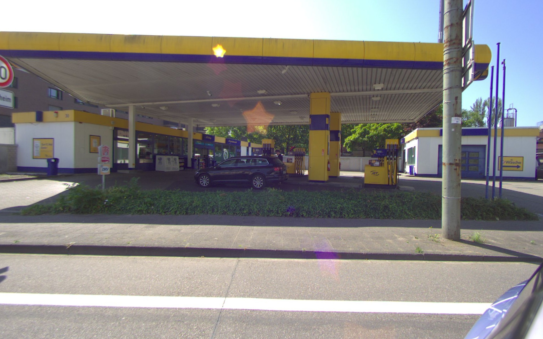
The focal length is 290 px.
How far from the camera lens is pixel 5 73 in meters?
5.50

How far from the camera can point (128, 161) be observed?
62.6 feet

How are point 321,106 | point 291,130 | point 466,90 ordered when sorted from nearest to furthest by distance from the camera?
point 466,90 < point 321,106 < point 291,130

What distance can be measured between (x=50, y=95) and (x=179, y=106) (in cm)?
4428

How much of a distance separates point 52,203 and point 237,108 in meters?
13.7

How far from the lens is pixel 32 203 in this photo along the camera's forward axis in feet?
30.6

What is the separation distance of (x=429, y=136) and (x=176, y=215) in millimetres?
26313

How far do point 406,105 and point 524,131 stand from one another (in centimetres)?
1448

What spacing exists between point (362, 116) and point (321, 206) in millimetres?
17388

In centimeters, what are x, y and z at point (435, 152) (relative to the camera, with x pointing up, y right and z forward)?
(151, 1536, 2678)

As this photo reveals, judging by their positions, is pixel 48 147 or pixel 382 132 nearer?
pixel 48 147

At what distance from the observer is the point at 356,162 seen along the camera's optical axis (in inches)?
1620

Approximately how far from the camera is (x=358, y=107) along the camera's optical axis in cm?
1948

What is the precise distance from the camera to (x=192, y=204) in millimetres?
7773

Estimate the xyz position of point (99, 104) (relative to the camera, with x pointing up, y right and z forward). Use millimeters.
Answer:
(4272, -11741, 19285)

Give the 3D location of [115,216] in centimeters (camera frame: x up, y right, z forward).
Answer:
(-117, -400, 730)

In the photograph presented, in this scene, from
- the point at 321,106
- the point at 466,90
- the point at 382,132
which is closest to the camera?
the point at 466,90

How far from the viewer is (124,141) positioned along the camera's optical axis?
19.6 meters

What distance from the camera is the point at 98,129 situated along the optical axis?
17.5m

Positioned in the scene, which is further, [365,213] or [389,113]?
[389,113]

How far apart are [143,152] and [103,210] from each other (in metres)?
16.5

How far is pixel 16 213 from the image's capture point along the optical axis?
7.77 m

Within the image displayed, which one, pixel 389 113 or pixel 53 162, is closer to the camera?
pixel 53 162
